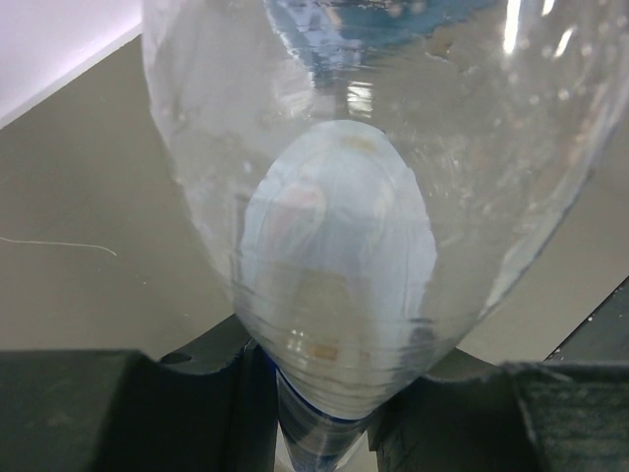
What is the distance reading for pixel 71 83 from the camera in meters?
0.569

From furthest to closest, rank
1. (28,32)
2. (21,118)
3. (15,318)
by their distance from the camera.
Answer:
(21,118) > (28,32) > (15,318)

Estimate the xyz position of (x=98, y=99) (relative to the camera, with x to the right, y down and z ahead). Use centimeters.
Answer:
(-32.4, -20.1, 55.8)

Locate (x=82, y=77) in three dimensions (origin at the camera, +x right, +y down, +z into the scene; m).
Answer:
(-0.357, -0.240, 0.571)

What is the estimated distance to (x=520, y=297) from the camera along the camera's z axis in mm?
442

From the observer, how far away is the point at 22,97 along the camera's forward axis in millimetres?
568

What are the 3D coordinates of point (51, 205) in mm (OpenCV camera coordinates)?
(-363, -43, 515)

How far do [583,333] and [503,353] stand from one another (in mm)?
92

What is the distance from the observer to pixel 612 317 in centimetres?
42.7

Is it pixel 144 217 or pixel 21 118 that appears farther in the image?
pixel 21 118

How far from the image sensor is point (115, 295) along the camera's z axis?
47.4 centimetres

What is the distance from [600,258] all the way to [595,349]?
107mm

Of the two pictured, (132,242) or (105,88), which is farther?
(105,88)

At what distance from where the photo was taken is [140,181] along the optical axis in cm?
51.6

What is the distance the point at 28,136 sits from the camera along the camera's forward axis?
0.549m

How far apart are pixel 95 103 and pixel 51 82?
90 mm

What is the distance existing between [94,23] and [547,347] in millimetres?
749

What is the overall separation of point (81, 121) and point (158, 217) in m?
0.202

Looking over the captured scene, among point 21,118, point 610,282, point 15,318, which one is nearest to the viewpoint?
point 610,282

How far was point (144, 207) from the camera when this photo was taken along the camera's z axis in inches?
19.86

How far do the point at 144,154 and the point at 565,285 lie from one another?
22.05 inches

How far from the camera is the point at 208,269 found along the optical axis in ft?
1.558

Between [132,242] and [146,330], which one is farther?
[132,242]
